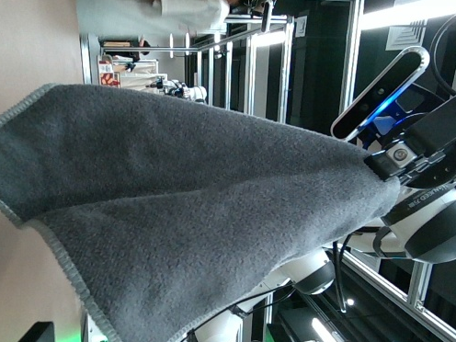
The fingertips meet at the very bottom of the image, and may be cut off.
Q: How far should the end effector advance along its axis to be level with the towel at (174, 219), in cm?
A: 1.4 cm
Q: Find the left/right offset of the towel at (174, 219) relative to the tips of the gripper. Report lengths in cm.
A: 0.5 cm right
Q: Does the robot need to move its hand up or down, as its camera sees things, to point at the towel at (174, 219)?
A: up
